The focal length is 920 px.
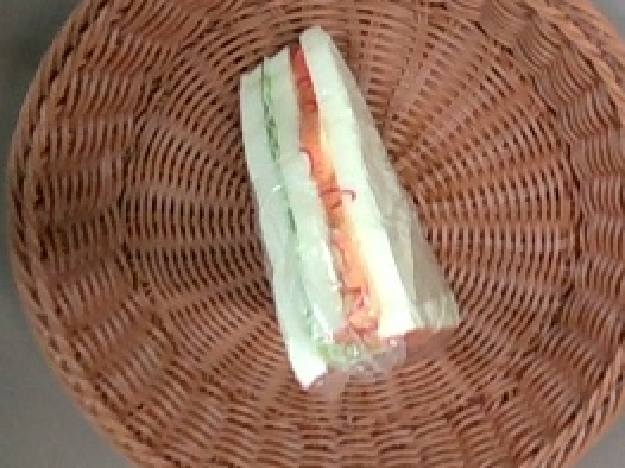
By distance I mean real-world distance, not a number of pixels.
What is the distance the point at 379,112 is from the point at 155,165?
110mm

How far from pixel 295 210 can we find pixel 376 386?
0.14 m

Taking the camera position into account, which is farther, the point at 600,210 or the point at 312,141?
the point at 600,210

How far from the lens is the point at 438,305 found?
38.4 cm

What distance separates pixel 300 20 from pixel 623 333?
20.0 cm

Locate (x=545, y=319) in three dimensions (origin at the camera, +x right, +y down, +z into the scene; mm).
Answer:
(114, 42, 439)

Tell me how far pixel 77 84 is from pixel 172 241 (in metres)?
0.09

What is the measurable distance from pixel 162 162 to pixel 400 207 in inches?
4.98

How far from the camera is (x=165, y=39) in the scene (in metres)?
0.42

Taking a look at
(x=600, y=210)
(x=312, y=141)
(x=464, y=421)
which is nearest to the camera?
(x=312, y=141)

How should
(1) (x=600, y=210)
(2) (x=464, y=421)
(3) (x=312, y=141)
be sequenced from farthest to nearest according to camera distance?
(2) (x=464, y=421) → (1) (x=600, y=210) → (3) (x=312, y=141)

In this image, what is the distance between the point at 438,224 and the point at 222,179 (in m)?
0.10

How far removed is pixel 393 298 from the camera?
1.087 feet

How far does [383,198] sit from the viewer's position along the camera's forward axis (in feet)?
1.20

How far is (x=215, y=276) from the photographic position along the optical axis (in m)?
0.46

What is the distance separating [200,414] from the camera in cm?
46.4

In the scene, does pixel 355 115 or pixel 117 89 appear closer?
pixel 355 115

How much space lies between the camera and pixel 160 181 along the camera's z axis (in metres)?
0.45

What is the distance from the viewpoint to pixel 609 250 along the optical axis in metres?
0.41

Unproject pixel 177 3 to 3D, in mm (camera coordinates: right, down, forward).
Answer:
(-56, -98, 404)

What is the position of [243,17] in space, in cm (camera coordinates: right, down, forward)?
(-3.0, -9.7, 42.4)

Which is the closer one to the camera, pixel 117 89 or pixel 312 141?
pixel 312 141

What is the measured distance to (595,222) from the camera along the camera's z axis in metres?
0.41
